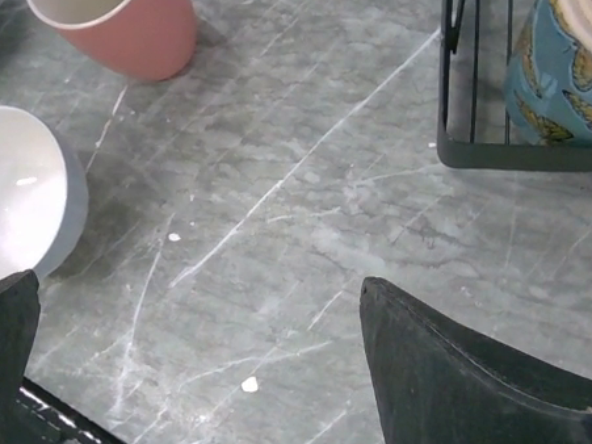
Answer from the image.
- Of right or left, which half of the picture lacks the white bowl at [0, 193]? Return JSON.
- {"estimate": "right"}
- To tow the white bowl at [0, 193] toward the nearer side edge of the picture, do you pull it right? Return JSON.
- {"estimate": "no"}
